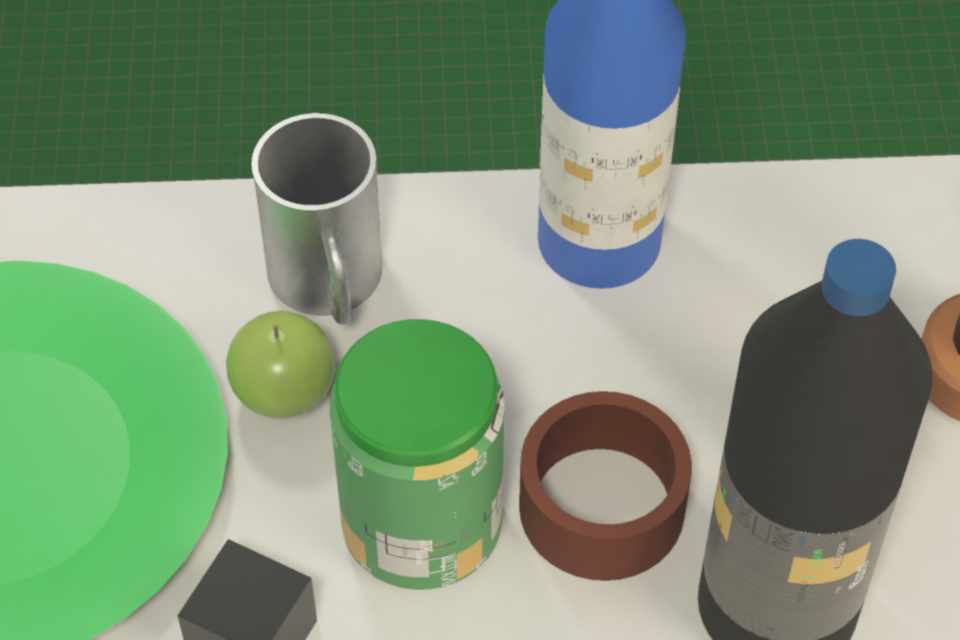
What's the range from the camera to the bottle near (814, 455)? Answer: The camera is 38.1 inches from the bottle near (814, 455).
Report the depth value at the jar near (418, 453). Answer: Maybe 41.9 inches.
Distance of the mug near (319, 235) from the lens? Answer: 48.0 inches.
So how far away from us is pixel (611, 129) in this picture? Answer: 46.2 inches or so.
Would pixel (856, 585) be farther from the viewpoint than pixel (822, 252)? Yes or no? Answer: No.
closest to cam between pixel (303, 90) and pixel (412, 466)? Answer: pixel (412, 466)
